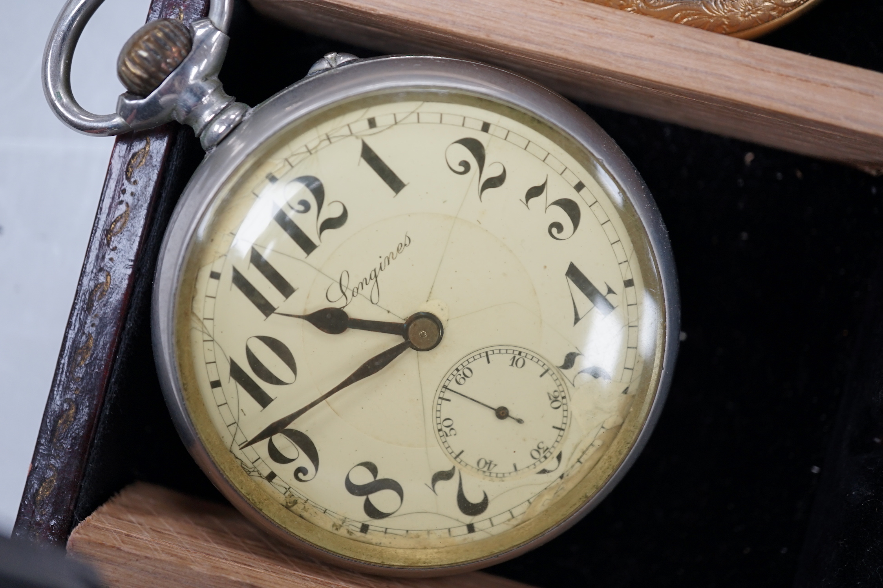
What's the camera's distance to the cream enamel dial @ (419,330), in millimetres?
Its depth is about 77 mm.
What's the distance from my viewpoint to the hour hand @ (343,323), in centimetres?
The camera is 7.7 cm from the hour hand @ (343,323).
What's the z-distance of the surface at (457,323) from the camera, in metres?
The camera is 0.078 m from the surface at (457,323).
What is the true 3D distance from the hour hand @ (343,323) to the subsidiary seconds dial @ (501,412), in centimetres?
Looks like 1.8 cm.
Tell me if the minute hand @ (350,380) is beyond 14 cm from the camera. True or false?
false
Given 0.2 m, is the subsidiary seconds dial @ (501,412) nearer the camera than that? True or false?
true
